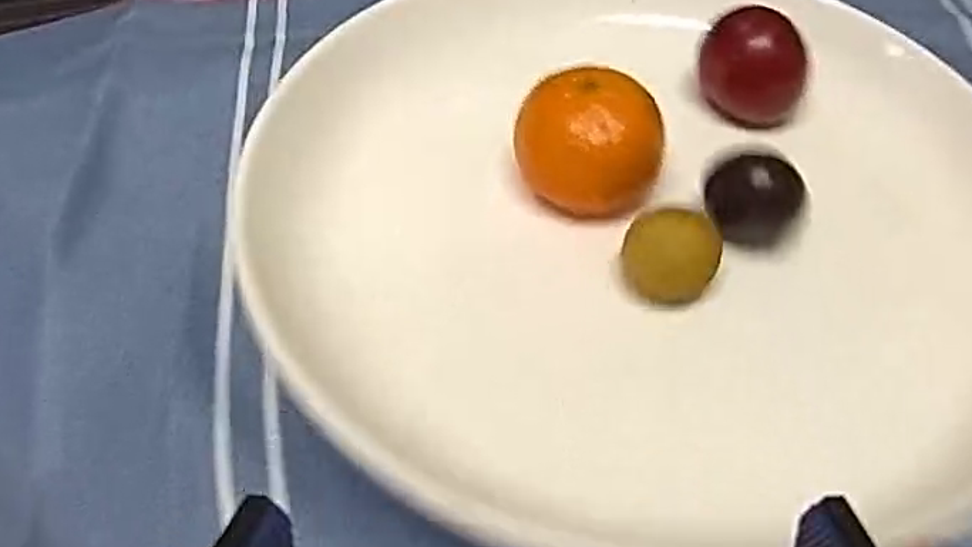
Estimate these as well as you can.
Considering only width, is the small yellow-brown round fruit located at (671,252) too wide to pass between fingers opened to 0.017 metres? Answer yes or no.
Yes.

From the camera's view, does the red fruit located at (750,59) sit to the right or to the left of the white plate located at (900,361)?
left

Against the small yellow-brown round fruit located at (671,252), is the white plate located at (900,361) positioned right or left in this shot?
right

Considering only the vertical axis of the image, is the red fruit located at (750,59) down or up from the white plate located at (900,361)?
up

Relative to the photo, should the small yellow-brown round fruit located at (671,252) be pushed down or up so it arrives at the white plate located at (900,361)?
down

